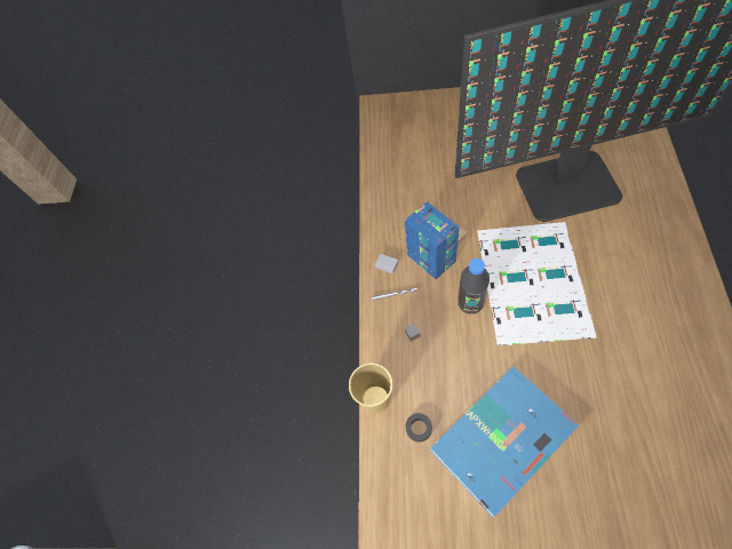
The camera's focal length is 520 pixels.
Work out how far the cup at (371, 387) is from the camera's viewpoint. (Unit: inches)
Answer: Roughly 43.8 inches.
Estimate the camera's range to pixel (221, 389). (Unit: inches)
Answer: That's 78.5 inches.
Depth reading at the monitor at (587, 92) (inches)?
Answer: It's about 40.1 inches away.
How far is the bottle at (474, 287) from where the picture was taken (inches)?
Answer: About 41.8 inches from the camera.
